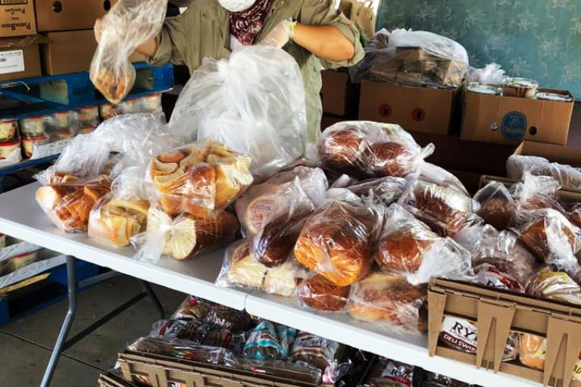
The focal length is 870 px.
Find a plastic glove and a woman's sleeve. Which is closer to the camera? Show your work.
Plastic glove: pixel (280, 34), depth ≈ 259.0 cm
Woman's sleeve: pixel (174, 39), depth ≈ 309.7 cm
Compare the depths: 259.0 < 309.7
Answer: plastic glove
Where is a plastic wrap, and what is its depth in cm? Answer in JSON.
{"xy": [246, 106], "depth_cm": 244.3}
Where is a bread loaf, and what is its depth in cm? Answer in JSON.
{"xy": [199, 179], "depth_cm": 219.6}
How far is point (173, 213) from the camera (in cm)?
223.9
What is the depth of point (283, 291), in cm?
212.7
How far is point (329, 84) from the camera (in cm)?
412.9
